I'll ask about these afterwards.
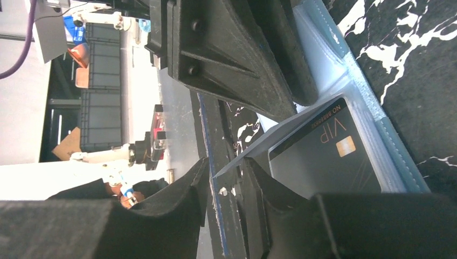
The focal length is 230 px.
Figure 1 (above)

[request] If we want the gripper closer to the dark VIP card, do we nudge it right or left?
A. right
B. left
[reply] A
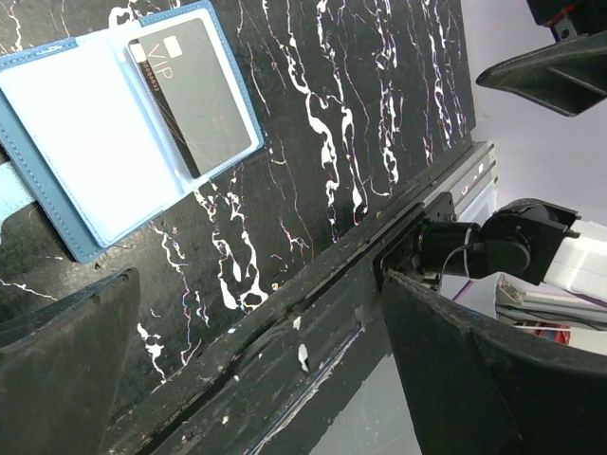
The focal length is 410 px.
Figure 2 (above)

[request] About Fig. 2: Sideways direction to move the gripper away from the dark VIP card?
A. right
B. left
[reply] A
